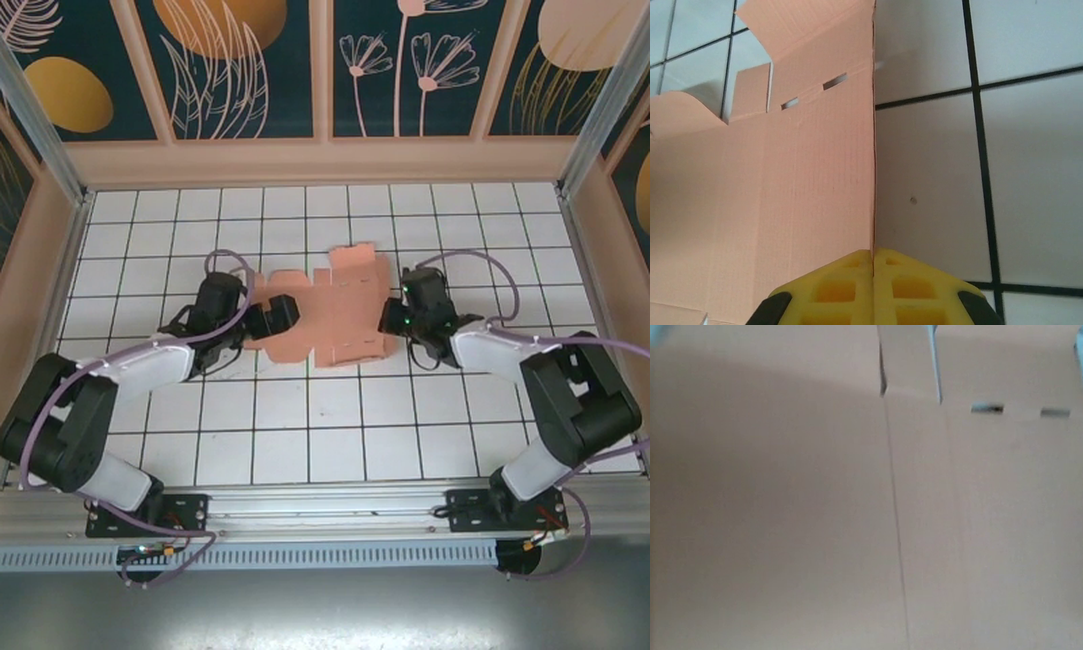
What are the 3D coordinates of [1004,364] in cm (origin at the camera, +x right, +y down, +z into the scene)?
(8.4, -7.5, 28.5)

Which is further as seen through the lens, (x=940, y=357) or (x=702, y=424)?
(x=940, y=357)

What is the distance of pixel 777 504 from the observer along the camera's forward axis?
17.6 centimetres

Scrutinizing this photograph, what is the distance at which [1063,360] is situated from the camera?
32.7cm

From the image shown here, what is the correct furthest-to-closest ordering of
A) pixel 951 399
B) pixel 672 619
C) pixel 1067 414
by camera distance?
1. pixel 1067 414
2. pixel 951 399
3. pixel 672 619

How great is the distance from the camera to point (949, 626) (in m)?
0.210

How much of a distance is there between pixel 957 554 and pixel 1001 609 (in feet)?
0.132

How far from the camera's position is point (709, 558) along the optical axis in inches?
6.16

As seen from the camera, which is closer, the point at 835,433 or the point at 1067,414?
the point at 835,433

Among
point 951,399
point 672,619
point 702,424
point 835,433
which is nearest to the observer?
point 672,619

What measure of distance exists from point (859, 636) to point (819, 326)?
137mm

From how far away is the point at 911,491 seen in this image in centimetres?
21.7

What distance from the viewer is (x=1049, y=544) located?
26.8 centimetres

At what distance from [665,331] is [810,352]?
0.060 m

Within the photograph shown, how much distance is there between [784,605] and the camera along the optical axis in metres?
0.167

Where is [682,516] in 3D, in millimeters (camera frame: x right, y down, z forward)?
(-63, 10, 155)

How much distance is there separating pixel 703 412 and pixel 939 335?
14.4 cm

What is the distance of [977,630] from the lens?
21.9 cm

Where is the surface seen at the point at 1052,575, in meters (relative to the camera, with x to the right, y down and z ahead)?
(0.108, 0.051, 0.262)

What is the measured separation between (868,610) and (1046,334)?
0.224 meters

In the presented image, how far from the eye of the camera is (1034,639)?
0.240 meters

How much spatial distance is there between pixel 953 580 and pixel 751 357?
0.134 metres

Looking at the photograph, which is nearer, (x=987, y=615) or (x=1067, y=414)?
(x=987, y=615)
